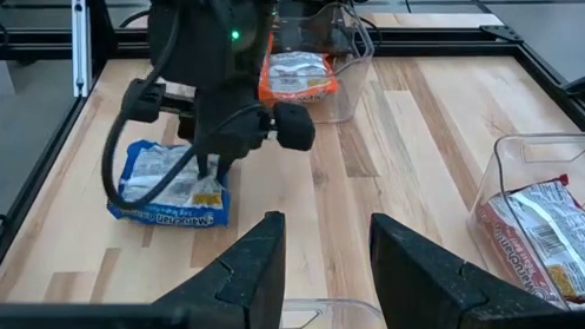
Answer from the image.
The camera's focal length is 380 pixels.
Tell me whether the point at (461, 218) is closer to the camera than the point at (301, 60).
=> yes
depth from camera for the point at (101, 199)
(Unit: cm)
=> roughly 45.7 centimeters
which is deeper the point at (163, 193) or the point at (346, 24)
=> the point at (346, 24)
Where along the depth axis is the point at (578, 181), counting from the camera? (Unit: cm)
=> roughly 48.7 centimeters
